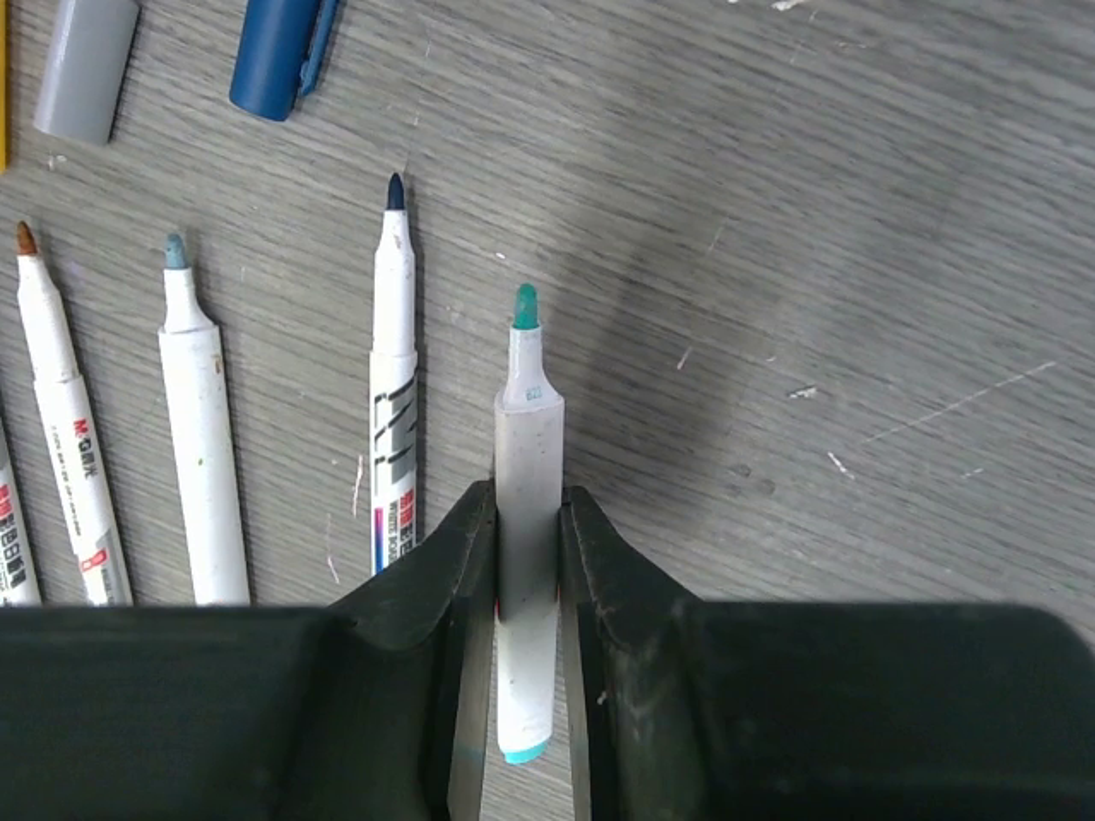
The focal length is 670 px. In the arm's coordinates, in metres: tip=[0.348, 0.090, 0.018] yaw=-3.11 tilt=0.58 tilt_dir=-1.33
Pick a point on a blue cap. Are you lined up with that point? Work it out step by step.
Blue cap: pixel (286, 33)
Spot straight below the gripper: (528, 498)
Offset right in the picture ≈ -0.043 m
Offset up in the picture ≈ 0.092 m
Picture right, in the arm's axes = (cos(yaw), sin(yaw)) = (cos(-3.11), sin(-3.11)) = (-1.000, -0.032)
Picture up, in the arm's axes = (-sin(yaw), cos(yaw)) = (0.032, -1.000)
Move = offset right × picture right + offset up × picture up = -0.043 × (-1.000, -0.032) + 0.092 × (0.032, -1.000) = (0.046, -0.091) m
Goal = tip + move = (0.348, 0.090) + (0.046, -0.091) = (0.394, -0.001) m
Length of the move = √(0.046² + (-0.091)²) = 0.102 m
Lined up (within 0.02 m)? 0.102 ≥ 0.02, so no
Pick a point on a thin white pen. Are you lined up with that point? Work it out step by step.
Thin white pen: pixel (192, 354)
Spot straight below the gripper: (528, 498)
Offset right in the picture ≈ -0.075 m
Offset up in the picture ≈ 0.030 m
Picture right, in the arm's axes = (cos(yaw), sin(yaw)) = (cos(-3.11), sin(-3.11)) = (-1.000, -0.032)
Picture up, in the arm's axes = (-sin(yaw), cos(yaw)) = (0.032, -1.000)
Move = offset right × picture right + offset up × picture up = -0.075 × (-1.000, -0.032) + 0.030 × (0.032, -1.000) = (0.076, -0.028) m
Goal = tip + move = (0.348, 0.090) + (0.076, -0.028) = (0.424, 0.062) m
Length of the move = √(0.076² + (-0.028)²) = 0.081 m
Lined up (within 0.02 m)? 0.081 ≥ 0.02, so no
